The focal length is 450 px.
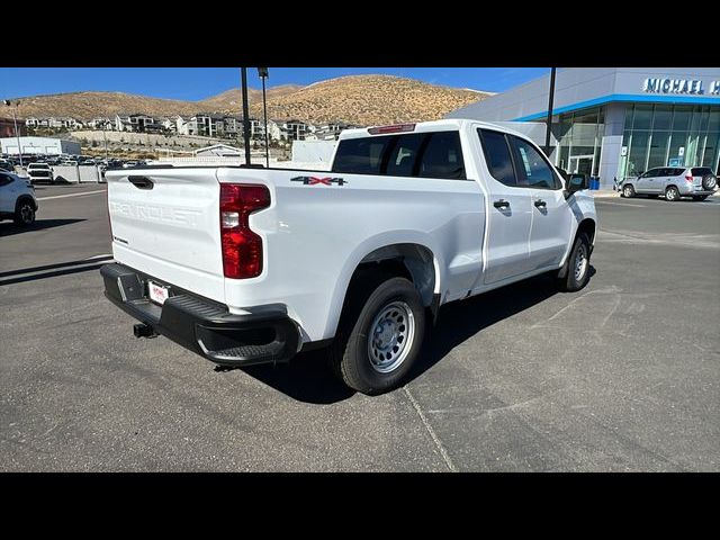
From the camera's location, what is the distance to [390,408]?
3.11 metres

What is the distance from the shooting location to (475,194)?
3816 millimetres

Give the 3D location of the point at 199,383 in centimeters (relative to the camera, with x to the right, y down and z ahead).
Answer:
(-121, 85, 343)

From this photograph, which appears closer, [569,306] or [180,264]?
[180,264]

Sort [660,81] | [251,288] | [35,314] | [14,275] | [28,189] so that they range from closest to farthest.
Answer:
[251,288], [35,314], [14,275], [28,189], [660,81]

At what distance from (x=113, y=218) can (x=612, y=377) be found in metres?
4.17

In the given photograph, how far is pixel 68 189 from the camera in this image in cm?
3145

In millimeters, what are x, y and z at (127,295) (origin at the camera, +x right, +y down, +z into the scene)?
(-1661, 181, 3248)

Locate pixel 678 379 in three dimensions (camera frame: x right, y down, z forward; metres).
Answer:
(2.51, 0.86, 3.58)

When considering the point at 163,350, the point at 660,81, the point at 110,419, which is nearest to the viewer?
the point at 110,419

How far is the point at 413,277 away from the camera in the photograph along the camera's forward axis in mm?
3623

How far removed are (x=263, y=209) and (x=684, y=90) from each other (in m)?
34.3

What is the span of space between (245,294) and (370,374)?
119cm

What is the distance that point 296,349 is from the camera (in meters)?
2.60

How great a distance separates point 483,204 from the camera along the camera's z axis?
3902 mm

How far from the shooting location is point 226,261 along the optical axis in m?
2.40

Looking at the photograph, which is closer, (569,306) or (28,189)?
(569,306)

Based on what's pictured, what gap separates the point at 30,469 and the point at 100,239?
9.14 meters

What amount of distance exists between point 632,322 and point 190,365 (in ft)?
14.9

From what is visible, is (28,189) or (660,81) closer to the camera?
(28,189)

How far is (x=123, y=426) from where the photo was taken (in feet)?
9.33

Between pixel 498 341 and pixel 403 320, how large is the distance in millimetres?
1363

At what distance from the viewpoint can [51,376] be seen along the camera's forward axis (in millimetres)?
3541
